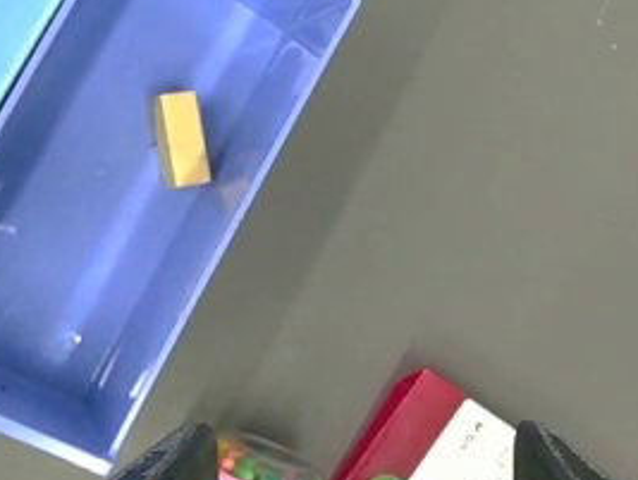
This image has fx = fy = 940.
Input: farther from camera: pixel <206, 72> or pixel <10, 82>?
Output: Pixel <206, 72> is further.
Input: Pixel <629, 431> or pixel <230, 103>, which one's closer?
Output: Pixel <230, 103> is closest.
Input: Give the depth of pixel <469, 371> relative to the camera.
Output: Roughly 39.1 cm from the viewpoint.
Input: Could you work out the distance between pixel <428, 149> and pixel <629, 431>?
Output: About 16.0 cm apart.
Input: How far does pixel <70, 426> lie from the point of view of this shot?
Output: About 29.6 cm.
Input: Pixel <428, 149> — depth?
Output: It's 38.4 cm away.
